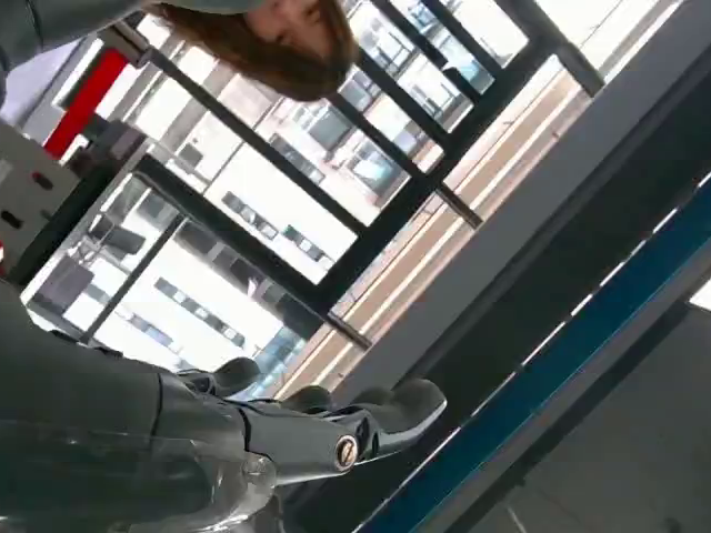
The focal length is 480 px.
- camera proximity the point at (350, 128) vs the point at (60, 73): the point at (60, 73)
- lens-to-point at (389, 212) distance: 365 centimeters
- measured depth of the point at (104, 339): 363 centimeters
